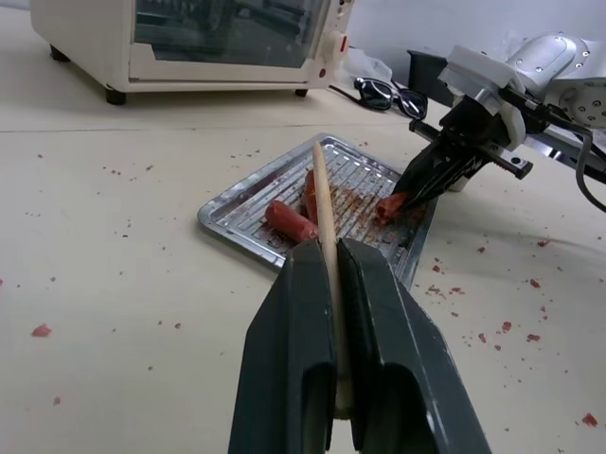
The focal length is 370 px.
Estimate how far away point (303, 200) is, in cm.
30.6
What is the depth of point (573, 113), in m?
0.32
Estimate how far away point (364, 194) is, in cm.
35.0
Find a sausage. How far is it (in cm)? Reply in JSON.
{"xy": [285, 219], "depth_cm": 25.7}
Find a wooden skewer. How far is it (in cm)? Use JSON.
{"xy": [344, 404], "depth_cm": 6.6}
